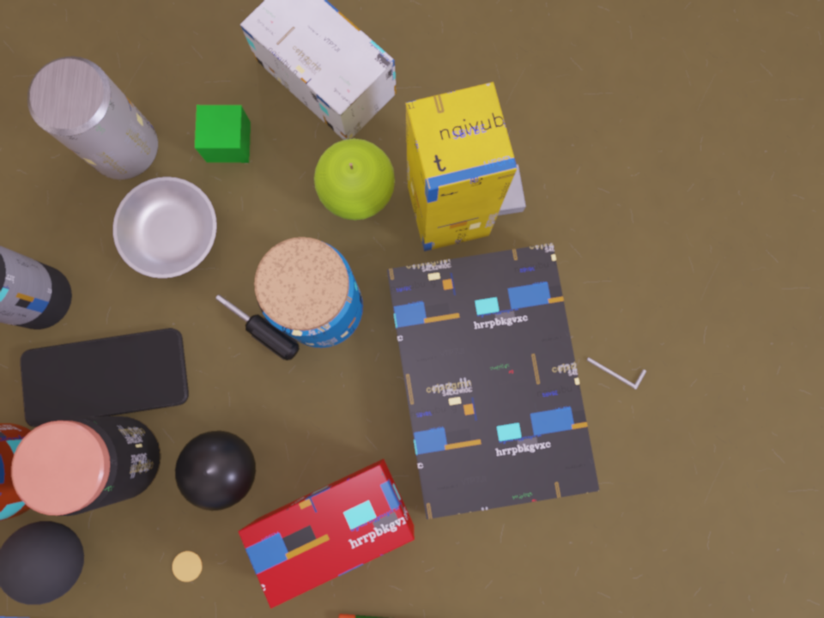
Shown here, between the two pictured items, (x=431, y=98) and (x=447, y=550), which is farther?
(x=447, y=550)

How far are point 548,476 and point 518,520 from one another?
0.182 ft

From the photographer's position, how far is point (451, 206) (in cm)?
57.1

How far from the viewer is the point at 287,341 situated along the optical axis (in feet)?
2.228

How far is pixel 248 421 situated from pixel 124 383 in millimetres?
116

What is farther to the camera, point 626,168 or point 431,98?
point 626,168

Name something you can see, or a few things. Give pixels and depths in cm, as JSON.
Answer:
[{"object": "can", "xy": [92, 118], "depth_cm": 59.9}, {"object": "ball", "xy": [215, 470], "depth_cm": 61.7}]

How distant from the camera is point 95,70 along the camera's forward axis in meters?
0.604

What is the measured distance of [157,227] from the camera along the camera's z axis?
70.8 cm

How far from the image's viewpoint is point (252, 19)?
66.5 cm

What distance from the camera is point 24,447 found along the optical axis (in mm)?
560

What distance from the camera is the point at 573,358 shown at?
0.664 metres

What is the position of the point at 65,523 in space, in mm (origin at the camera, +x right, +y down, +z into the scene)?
(-306, 189, 676)

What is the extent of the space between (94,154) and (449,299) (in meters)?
0.325

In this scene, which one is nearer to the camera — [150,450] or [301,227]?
[150,450]

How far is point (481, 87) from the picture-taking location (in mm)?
523

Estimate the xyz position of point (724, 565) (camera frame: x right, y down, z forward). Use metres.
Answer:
(0.274, 0.225, 0.671)

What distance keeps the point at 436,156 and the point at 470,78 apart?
0.248 metres
